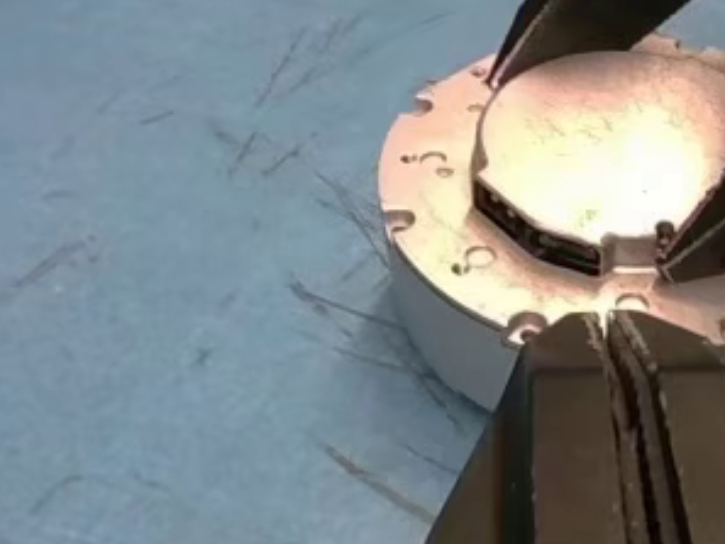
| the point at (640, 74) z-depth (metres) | 0.19 |
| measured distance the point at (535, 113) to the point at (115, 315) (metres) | 0.10 |
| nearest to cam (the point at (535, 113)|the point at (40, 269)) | point at (535, 113) |
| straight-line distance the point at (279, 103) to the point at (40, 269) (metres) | 0.08 |
